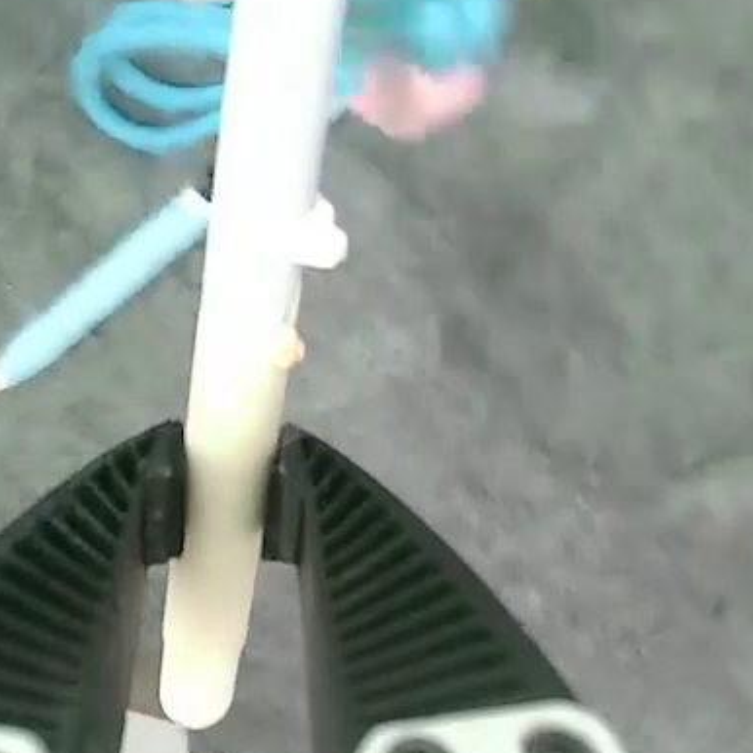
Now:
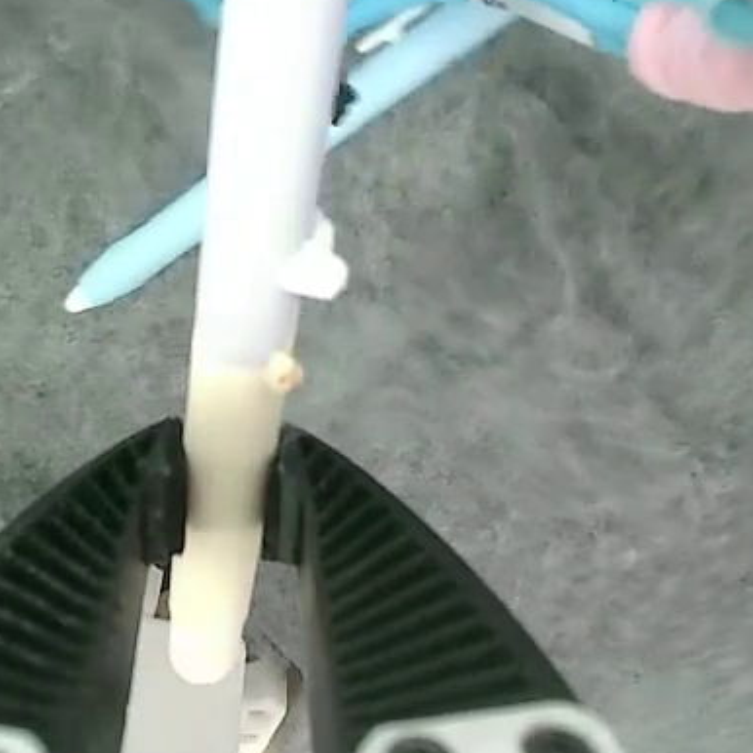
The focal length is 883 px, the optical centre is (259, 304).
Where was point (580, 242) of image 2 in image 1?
[432, 289]
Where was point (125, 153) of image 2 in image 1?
[34, 241]
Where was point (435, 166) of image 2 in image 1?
hidden
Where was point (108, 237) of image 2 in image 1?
[23, 319]
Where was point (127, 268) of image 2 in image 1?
[40, 345]
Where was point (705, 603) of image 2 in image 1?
[618, 647]
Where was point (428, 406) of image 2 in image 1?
hidden
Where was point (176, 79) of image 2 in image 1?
[74, 173]
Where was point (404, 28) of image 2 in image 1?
hidden
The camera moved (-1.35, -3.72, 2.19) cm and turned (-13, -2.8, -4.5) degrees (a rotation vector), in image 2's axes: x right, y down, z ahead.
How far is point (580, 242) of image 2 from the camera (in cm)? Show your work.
In image 1: (432, 289)
Lens distortion: small
Without the rotation = (432, 289) rotated by (13, 2.8, 4.5) degrees = (492, 99)
Shift in y = 99 - 242 = -143 px
Pixels from centre = 99 - 304 = -205 px
Depth = (focal length · move down - pixels from centre · move ahead) / shift = (883 · (-3.72) - (-205) · 2.19) / (-143) = (-3284.76 - (-448.95)) / (-143) = -2835.81 / (-143) = 19.8 cm
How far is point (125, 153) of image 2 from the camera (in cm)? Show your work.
In image 1: (34, 241)
Lens distortion: small
Without the rotation = (34, 241) rotated by (13, 2.8, 4.5) degrees = (84, 18)
Shift in y = 18 - 153 = -135 px
Pixels from centre = 18 - 304 = -286 px
Depth = (focal length · move down - pixels from centre · move ahead) / shift = (883 · (-3.72) - (-286) · 2.19) / (-135) = (-3284.76 - (-626.34)) / (-135) = -2658.42 / (-135) = 19.7 cm
